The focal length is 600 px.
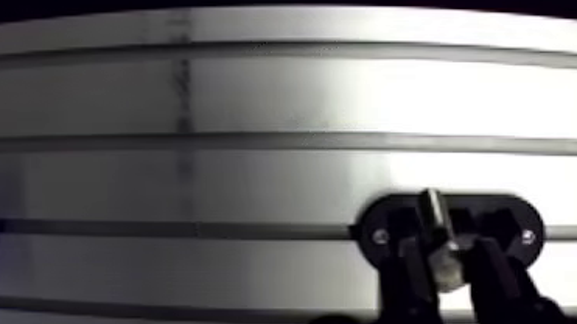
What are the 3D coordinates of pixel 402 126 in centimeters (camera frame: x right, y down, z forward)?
(6.1, -1.9, 31.7)

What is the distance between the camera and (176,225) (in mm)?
338

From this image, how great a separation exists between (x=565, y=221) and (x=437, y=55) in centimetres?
12.0

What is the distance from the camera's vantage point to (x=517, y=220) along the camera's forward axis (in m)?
0.301

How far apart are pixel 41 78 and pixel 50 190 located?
66 mm

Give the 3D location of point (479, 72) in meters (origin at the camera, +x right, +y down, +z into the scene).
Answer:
(0.103, -0.050, 0.312)

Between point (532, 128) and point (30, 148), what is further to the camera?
point (30, 148)

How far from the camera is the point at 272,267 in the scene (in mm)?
330

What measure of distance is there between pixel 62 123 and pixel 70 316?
11.7 centimetres

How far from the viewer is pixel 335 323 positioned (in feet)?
0.420

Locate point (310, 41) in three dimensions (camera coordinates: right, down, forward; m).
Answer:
(0.011, -0.066, 0.322)

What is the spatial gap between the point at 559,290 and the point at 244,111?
208mm

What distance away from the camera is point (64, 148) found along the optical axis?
13.29 inches

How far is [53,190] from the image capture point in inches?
13.24

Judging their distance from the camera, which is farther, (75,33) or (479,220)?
(75,33)

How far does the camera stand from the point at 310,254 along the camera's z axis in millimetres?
328

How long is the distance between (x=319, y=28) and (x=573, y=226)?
0.184 meters

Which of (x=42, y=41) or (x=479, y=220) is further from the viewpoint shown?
(x=42, y=41)

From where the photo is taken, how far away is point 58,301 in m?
0.346

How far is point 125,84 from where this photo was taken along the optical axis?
0.328 metres

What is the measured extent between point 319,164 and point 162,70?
10.1cm
